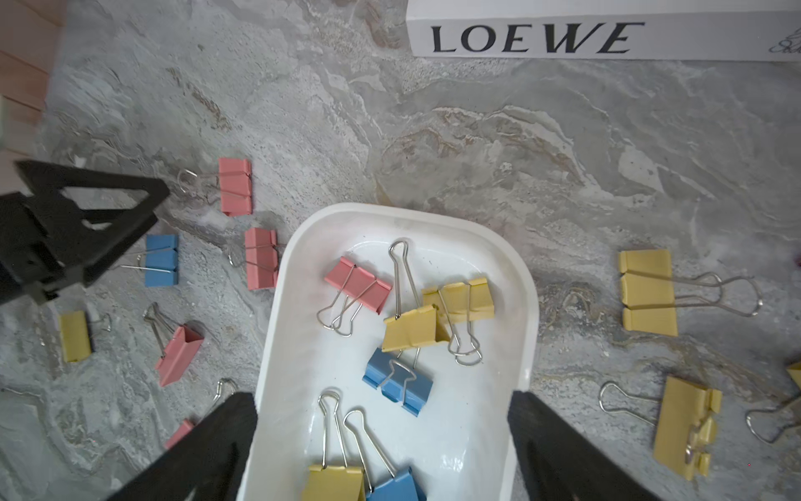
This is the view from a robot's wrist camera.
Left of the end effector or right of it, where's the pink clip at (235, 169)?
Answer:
left
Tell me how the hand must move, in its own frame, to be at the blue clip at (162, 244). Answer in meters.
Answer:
0.233 m left, then 0.040 m down, then 0.198 m forward
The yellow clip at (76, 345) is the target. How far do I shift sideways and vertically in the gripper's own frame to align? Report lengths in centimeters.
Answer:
34.4 cm left, then 14.2 cm down
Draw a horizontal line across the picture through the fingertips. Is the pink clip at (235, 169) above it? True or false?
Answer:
true
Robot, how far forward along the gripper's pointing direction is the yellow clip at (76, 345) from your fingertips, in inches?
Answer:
6.6 in
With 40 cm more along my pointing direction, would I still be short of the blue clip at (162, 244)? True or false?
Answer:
false
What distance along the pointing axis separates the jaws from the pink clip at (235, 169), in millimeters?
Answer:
211 mm
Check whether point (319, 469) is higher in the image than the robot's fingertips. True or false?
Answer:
false
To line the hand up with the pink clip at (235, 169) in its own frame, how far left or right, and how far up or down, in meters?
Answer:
0.147 m left, then 0.029 m up
